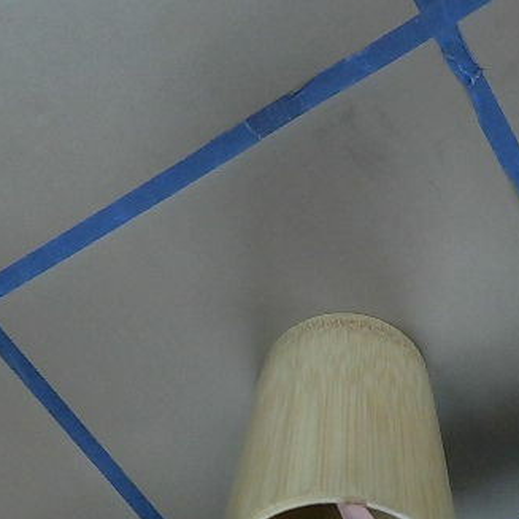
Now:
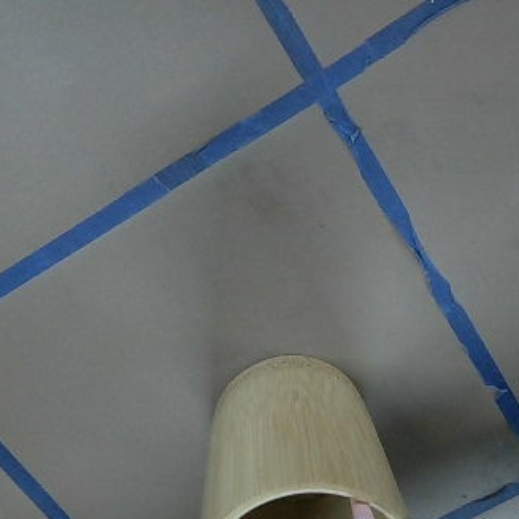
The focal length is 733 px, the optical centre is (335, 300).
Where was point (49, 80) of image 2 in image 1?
[132, 8]
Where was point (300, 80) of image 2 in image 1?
[416, 10]
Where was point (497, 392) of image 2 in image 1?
out of view
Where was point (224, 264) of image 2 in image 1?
[318, 223]
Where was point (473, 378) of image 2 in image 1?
out of view
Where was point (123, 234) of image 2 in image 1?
[207, 186]
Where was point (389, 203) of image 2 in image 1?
[510, 158]
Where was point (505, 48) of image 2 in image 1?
out of view
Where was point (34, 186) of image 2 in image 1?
[112, 130]
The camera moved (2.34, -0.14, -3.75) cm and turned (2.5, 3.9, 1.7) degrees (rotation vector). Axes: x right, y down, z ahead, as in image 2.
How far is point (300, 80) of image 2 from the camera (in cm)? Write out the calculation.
Match in image 1: (416, 10)
Lens distortion: small
With the camera's turn undone = (416, 10) rotated by (-2.5, -3.9, -1.7) degrees = (357, 46)
Shift in x = 357 - 300 = 57 px
Pixels from centre = 357 - 335 = 22 px
Depth = (focal length * move right - pixels from centre * move ahead) / shift = (733 * 2.34 - 22 * (-3.75)) / 57 = (1715.22 - (-82.5)) / 57 = 1797.72 / 57 = 31.5 cm
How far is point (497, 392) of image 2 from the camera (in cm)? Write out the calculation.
Match in image 1: out of view, so can't triangulate
Estimated depth ≈ 37.8 cm
